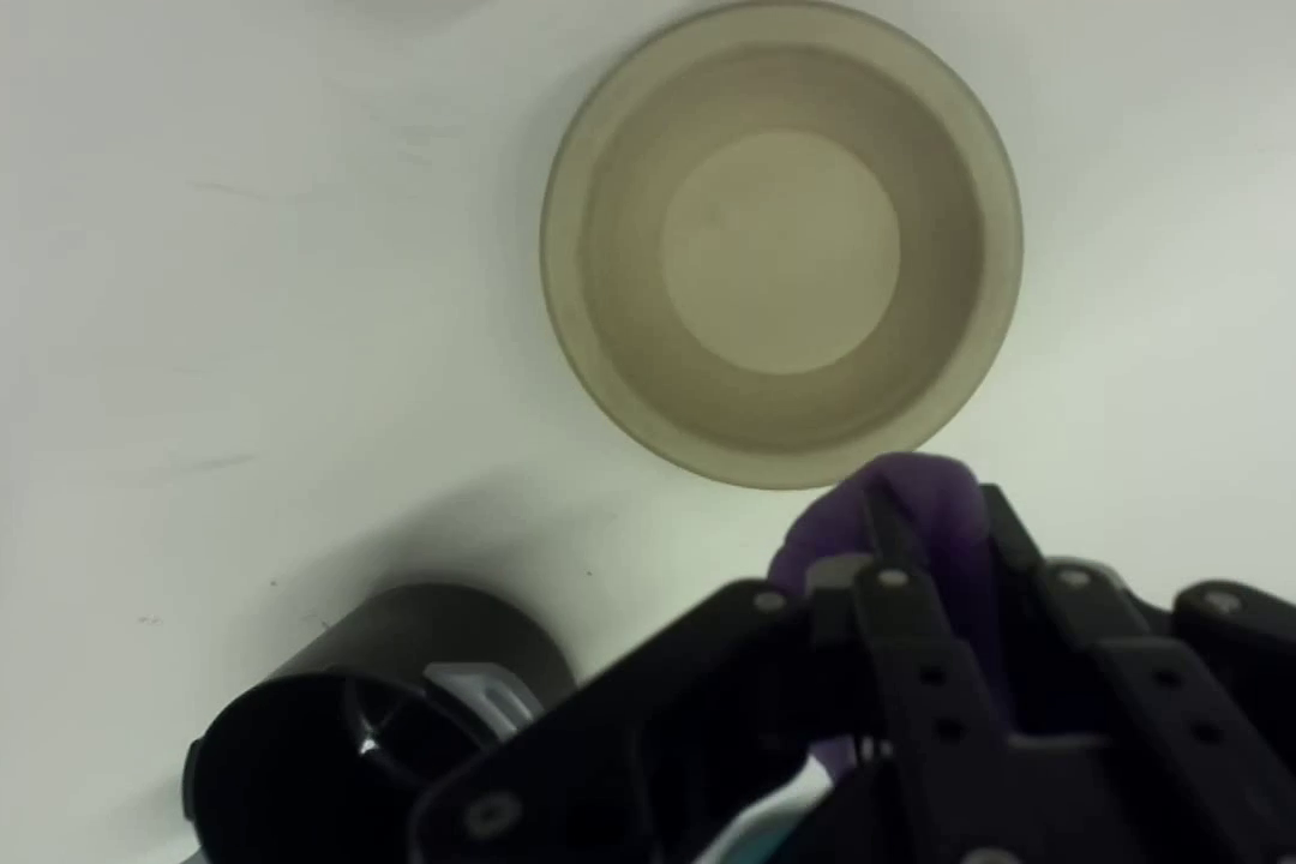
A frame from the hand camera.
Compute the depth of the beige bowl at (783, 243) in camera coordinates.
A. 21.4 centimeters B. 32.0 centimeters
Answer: B. 32.0 centimeters
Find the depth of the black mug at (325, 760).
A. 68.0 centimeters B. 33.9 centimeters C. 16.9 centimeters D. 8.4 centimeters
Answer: B. 33.9 centimeters
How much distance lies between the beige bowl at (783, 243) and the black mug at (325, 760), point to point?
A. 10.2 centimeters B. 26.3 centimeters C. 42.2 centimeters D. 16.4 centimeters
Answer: B. 26.3 centimeters
